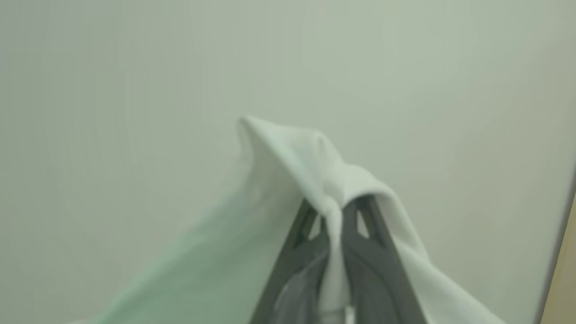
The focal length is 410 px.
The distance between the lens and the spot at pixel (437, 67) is 30.3 inches.
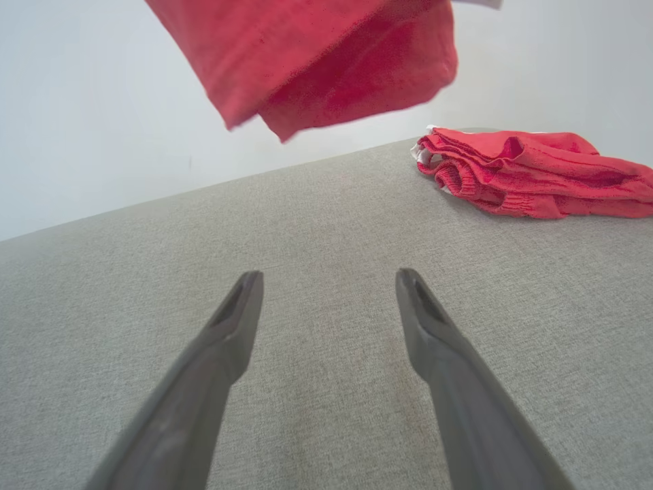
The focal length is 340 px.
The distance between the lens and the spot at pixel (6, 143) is 21.6 inches.
